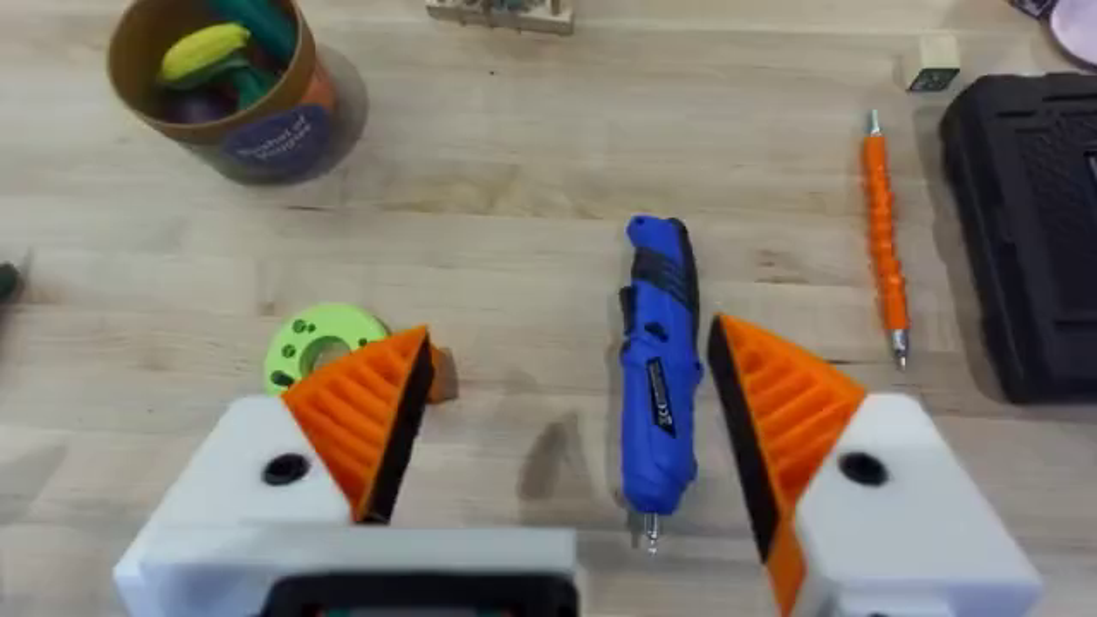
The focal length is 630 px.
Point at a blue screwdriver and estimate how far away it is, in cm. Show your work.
Position in the image: (660, 352)
Opposite edges: (659, 218), (662, 514)
Size in pixels = √((662 − 659)² + (514 − 218)²) = 296 px
True size ≈ 20.0 cm
Distance = focal length × true size ÷ size in pixels = 630 × 20.0 ÷ 296 = 42.6 cm
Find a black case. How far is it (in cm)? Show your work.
Position in the image: (1029, 233)
Opposite edges: (1018, 76), (1018, 401)
Size in pixels = 401 − 76 = 325 px
True size ≈ 23.0 cm
Distance = focal length × true size ÷ size in pixels = 630 × 23.0 ÷ 325 = 44.6 cm
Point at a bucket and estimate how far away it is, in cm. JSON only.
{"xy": [232, 86], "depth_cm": 46.1}
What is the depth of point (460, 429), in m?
0.441
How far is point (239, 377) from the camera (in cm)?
45.8
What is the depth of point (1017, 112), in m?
0.436
